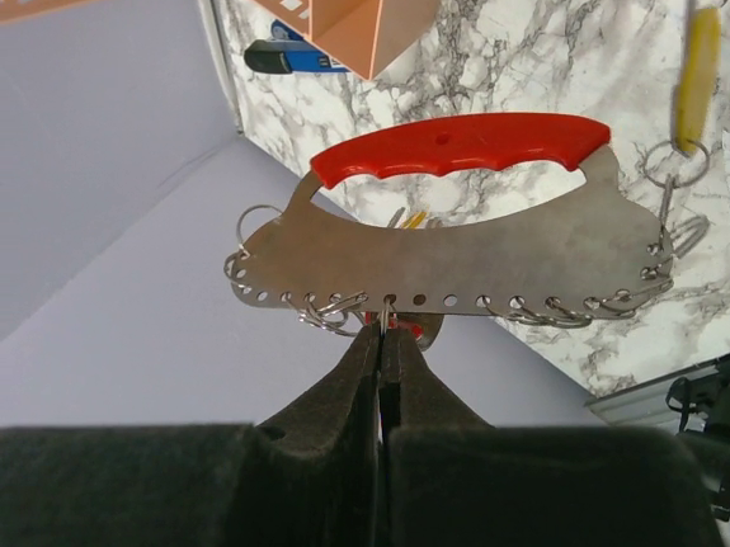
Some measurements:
What's the overall length of the yellow key at [701, 62]? Answer: About 0.104 metres.
